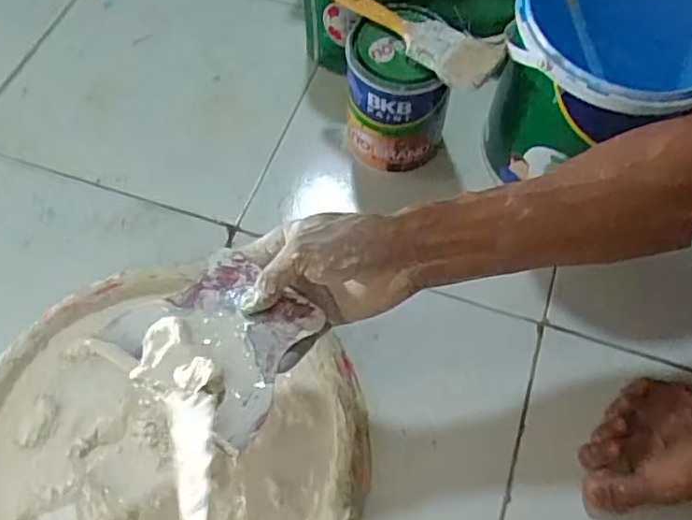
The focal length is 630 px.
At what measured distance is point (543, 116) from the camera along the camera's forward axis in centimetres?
51.7

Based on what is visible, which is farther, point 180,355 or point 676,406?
point 676,406

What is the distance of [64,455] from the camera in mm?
513

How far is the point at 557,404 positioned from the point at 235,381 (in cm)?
29.8

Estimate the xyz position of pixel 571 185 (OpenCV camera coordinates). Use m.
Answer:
(0.148, -0.049, 0.405)

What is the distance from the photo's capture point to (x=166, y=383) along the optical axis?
39.9 centimetres

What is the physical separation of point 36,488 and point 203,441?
229 mm

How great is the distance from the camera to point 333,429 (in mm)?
512

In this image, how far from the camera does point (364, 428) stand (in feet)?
1.682

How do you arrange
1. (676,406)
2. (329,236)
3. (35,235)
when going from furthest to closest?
(35,235) > (676,406) > (329,236)

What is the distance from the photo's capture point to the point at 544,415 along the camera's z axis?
55.1 cm

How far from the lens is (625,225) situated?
41.0 centimetres

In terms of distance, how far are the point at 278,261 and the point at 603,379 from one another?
1.046 feet

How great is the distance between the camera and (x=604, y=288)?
1.825 ft

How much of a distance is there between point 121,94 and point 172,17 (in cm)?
10.5

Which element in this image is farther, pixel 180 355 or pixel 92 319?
pixel 92 319

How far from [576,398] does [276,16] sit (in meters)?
0.517

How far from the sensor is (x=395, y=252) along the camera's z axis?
406 millimetres

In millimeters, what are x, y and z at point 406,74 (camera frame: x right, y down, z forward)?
(52, -158, 531)

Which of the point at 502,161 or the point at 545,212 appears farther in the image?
the point at 502,161

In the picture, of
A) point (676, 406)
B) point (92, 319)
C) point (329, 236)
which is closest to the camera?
point (329, 236)

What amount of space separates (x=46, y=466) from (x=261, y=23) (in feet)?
1.588

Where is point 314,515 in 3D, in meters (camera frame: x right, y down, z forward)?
(-0.022, 0.189, 0.483)
